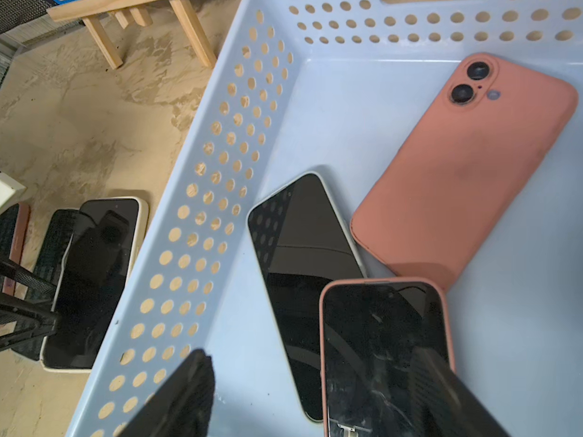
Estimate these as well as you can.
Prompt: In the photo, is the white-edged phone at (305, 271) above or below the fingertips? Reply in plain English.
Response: The white-edged phone at (305, 271) appears above the fingertips in the photo.

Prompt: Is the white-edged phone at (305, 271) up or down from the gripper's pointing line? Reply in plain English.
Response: You'd move down.

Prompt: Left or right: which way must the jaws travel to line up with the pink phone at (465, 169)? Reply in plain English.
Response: Right, as far as I can tell.

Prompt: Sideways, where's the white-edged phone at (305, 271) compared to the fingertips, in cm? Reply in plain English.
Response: 0.6 centimeters left, roughly.

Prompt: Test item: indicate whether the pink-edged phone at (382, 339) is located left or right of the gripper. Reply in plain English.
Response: Should be right.

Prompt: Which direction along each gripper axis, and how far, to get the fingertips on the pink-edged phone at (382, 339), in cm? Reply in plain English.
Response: Move the gripper 4.1 centimeters right, 7.1 centimeters down and 7.0 centimeters forward.

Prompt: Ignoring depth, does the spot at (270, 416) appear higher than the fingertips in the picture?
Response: No.

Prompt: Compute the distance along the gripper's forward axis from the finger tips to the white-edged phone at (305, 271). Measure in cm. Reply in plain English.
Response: I'd say 11.7 centimeters.

